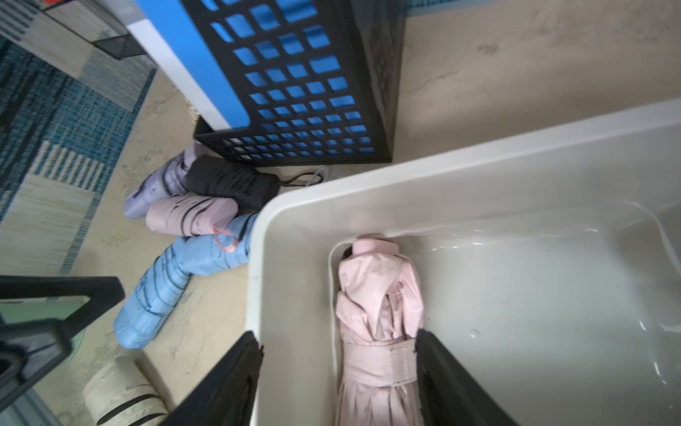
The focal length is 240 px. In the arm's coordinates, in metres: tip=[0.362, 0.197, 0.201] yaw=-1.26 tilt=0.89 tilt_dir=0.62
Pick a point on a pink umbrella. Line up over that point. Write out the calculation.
Pink umbrella: at (379, 305)
Where the gripper would land: (390, 328)
Offset right in the image ≈ -0.004 m
Offset up in the image ≈ 0.017 m
Image right, in the arm's axes = (cos(yaw), sin(yaw)) = (cos(-1.26), sin(-1.26)) = (0.306, -0.952)
Image up, in the arm's axes = (-sin(yaw), cos(yaw)) = (0.952, 0.306)
Move = offset right × image right + offset up × image up = -0.004 × (0.306, -0.952) + 0.017 × (0.952, 0.306) = (0.015, 0.009) m
Target = tip + move = (0.362, 0.197) + (0.015, 0.009) = (0.377, 0.206) m
Distance to move = √(0.015² + 0.009²) = 0.017 m
Lined up already (within 0.02 m)? 0.017 < 0.02, so yes
